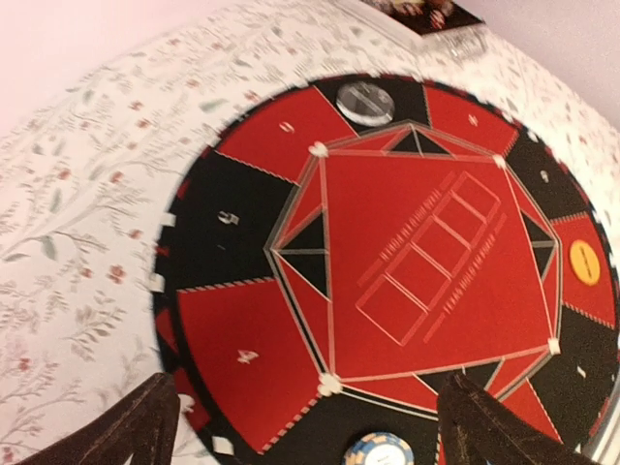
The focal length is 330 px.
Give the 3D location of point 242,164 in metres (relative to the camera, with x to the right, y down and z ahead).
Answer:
(-0.060, -0.059, 0.300)

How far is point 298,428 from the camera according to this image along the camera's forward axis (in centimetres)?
19.9

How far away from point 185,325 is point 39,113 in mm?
384

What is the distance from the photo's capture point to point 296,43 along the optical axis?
408 mm

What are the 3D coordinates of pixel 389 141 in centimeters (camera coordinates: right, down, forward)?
(8.4, -8.8, 32.2)

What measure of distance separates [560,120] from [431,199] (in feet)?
1.020

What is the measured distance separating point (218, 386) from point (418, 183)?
0.244 meters

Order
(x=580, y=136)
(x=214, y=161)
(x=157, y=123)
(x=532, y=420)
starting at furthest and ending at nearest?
(x=580, y=136) → (x=157, y=123) → (x=214, y=161) → (x=532, y=420)

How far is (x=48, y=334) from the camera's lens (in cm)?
21.5

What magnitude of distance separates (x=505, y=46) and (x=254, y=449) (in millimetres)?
690

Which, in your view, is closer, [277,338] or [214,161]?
[277,338]

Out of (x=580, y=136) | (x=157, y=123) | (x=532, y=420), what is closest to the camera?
(x=532, y=420)

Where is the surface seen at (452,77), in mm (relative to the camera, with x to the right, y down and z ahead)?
(202, -209, 394)

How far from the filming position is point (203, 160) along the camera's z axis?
301 millimetres

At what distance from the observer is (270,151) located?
12.15 inches

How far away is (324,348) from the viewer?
0.227 metres

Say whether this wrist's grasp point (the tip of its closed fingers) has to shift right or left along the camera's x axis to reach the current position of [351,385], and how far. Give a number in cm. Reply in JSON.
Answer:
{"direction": "right", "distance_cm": 3.1}

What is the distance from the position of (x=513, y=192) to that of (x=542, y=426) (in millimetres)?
233

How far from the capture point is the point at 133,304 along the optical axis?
235mm

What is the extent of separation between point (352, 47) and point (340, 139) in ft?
0.616

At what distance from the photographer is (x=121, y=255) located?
0.833 ft

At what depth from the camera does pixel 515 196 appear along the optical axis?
0.300m

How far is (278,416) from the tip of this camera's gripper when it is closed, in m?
0.135

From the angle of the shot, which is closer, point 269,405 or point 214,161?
point 269,405

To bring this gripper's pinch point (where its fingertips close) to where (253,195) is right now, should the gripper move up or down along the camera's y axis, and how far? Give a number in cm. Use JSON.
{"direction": "up", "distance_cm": 8.0}

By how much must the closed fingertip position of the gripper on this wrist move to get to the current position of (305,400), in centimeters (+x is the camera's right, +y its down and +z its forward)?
(-0.1, 6.8, 11.5)

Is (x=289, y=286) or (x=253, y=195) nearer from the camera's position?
(x=289, y=286)
